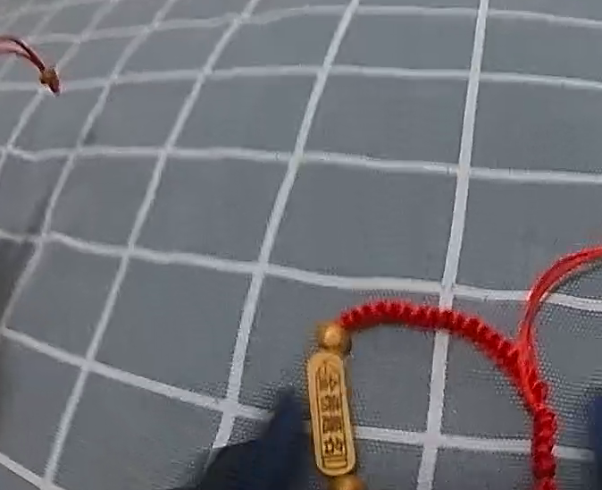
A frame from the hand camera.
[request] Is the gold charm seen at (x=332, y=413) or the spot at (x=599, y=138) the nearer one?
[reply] the gold charm seen at (x=332, y=413)
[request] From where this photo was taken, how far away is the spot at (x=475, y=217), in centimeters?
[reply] 13.8 cm
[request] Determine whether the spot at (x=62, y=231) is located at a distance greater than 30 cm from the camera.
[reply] no
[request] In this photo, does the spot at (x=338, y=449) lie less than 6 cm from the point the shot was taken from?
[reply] no
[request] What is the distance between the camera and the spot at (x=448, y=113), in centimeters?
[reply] 15.8 cm
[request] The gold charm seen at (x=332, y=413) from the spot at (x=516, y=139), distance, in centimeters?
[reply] 9.2 cm
